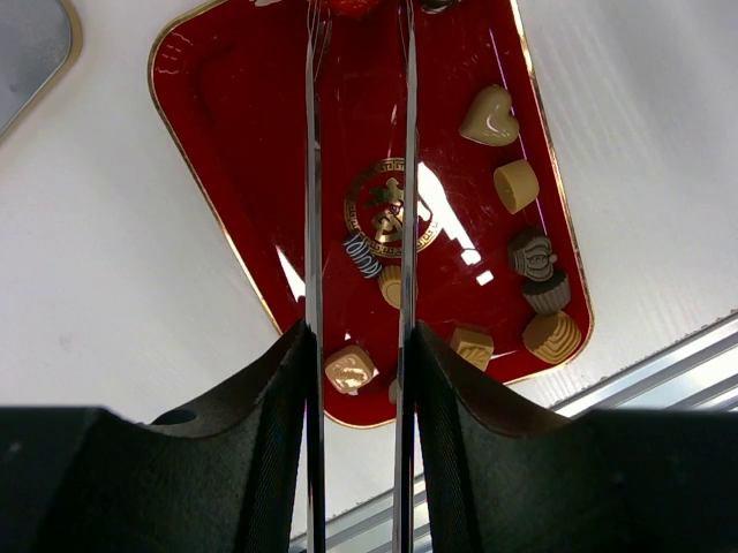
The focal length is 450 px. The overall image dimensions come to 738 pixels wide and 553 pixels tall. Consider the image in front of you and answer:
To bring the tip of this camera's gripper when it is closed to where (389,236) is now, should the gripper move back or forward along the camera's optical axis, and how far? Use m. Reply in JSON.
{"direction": "forward", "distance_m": 0.102}

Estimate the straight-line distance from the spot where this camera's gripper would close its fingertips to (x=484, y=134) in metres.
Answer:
0.131

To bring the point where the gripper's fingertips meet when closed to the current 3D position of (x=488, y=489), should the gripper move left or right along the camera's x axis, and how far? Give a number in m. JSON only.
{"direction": "right", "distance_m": 0.018}

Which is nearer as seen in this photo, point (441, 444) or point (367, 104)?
point (441, 444)

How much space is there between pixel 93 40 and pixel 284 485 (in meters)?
0.234

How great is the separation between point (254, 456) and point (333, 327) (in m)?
0.208

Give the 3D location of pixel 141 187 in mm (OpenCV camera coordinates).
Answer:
(-124, -50, 244)

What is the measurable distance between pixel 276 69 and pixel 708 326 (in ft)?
0.951

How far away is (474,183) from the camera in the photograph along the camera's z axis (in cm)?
24.0

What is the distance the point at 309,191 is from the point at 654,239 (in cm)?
19.4

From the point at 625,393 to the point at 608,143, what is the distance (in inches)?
6.37

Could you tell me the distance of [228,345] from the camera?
28.0cm

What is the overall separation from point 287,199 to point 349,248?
4.3 centimetres

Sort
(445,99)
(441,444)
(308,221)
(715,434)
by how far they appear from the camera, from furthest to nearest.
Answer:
1. (308,221)
2. (445,99)
3. (441,444)
4. (715,434)

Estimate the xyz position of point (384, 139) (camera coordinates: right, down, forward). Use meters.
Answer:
(0.007, -0.072, 0.233)

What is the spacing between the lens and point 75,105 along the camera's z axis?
22.9 cm

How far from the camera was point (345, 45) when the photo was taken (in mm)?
216

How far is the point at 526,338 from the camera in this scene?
26.5cm

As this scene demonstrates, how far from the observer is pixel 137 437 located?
0.039 m

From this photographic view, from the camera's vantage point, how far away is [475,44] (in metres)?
0.216

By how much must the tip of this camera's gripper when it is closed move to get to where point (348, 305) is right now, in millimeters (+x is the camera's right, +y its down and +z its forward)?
(-9, -2, 119)

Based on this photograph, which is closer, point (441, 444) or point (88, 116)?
point (441, 444)

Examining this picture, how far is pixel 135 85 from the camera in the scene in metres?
0.225

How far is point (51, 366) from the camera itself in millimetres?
288

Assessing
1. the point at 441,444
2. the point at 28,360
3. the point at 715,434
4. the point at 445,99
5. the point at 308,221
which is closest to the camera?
the point at 715,434

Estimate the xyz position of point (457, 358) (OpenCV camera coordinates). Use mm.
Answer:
(21, 19, 110)
